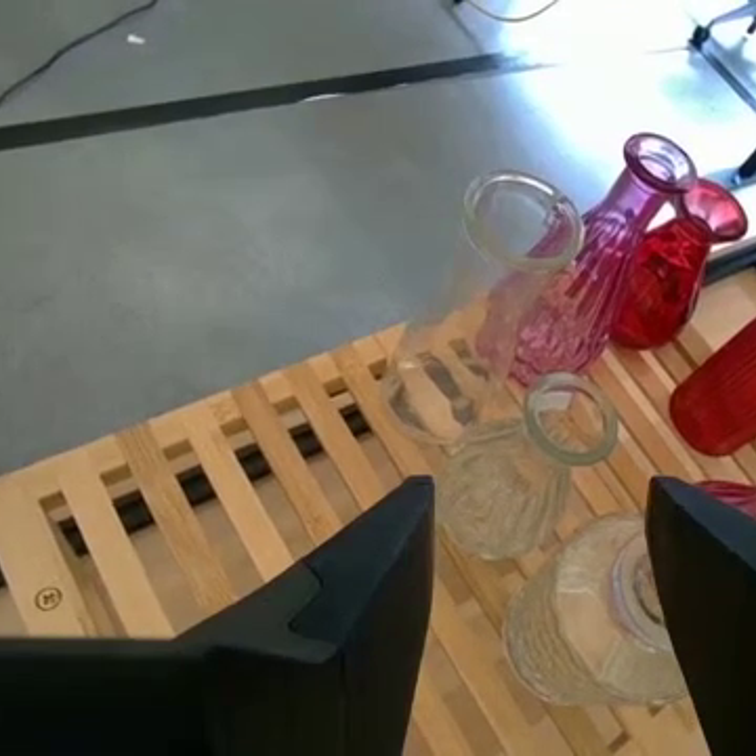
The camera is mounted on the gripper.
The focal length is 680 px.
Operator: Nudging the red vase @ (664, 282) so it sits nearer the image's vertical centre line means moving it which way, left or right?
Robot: left
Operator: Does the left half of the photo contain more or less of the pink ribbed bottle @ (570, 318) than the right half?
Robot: less
